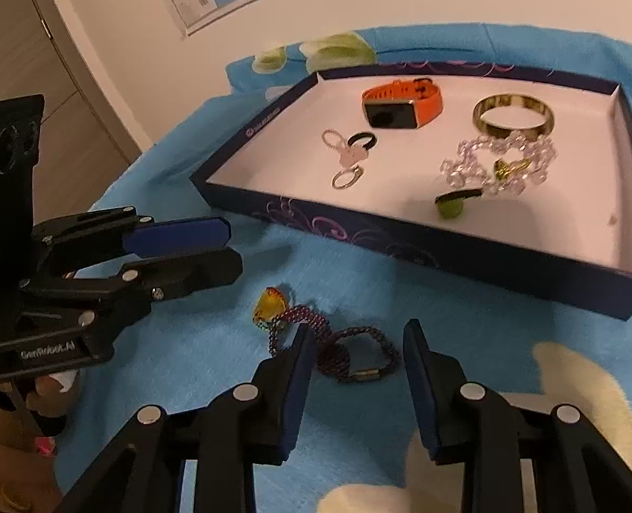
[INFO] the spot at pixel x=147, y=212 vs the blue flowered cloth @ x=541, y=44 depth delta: 11.6cm.
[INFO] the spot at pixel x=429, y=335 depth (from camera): 12.8cm.
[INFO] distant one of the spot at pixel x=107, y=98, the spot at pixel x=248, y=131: The spot at pixel x=107, y=98.
